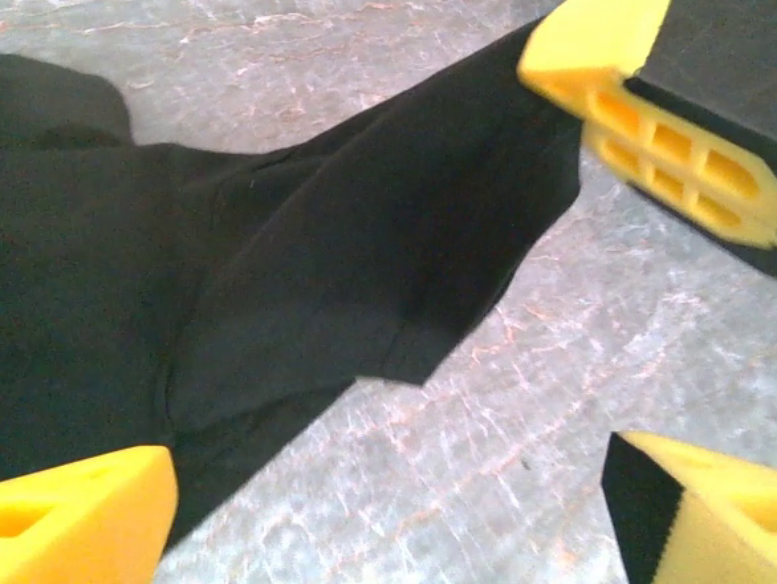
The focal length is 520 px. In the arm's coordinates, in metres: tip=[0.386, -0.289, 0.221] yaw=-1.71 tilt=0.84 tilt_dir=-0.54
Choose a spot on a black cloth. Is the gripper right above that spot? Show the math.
Black cloth: at (188, 299)
Spot straight below the gripper: (240, 440)
Offset right in the picture: about -0.033 m
Offset up in the picture: about 0.068 m
Picture right, in the arm's axes = (cos(yaw), sin(yaw)) = (cos(-1.71), sin(-1.71)) = (-0.139, -0.990)
Picture up, in the arm's axes = (-sin(yaw), cos(yaw)) = (0.990, -0.139)
Move = offset right * picture right + offset up * picture up = -0.033 * (-0.139, -0.990) + 0.068 * (0.990, -0.139) = (0.072, 0.023) m
Target = tip + move = (0.386, -0.289) + (0.072, 0.023) = (0.458, -0.266) m
Distance to move = sqrt(0.072^2 + 0.023^2) = 0.076 m
Lined up (within 0.02 m)? 0.076 >= 0.02, so no
